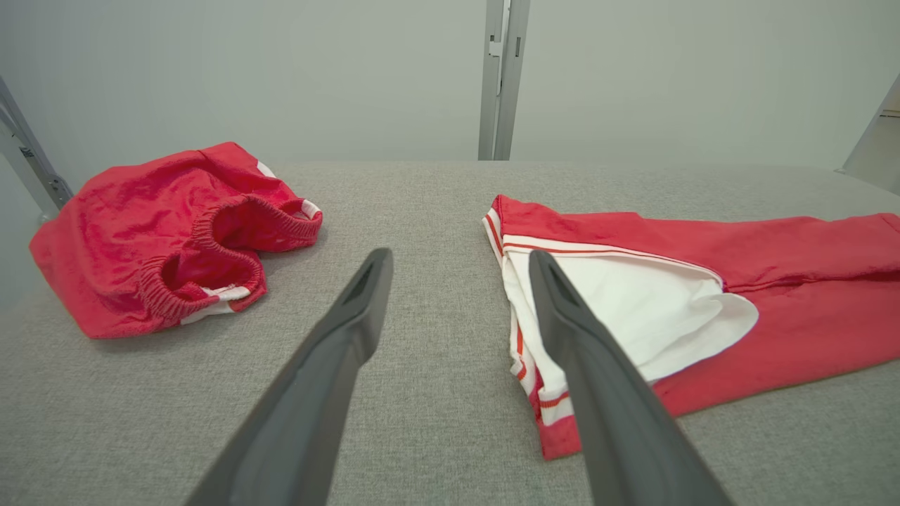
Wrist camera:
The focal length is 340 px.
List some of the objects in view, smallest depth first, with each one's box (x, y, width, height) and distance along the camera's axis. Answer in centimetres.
- red and white garment: [482, 195, 418, 265], 19.8 cm
- red and white garment: [30, 143, 292, 196], 24.7 cm

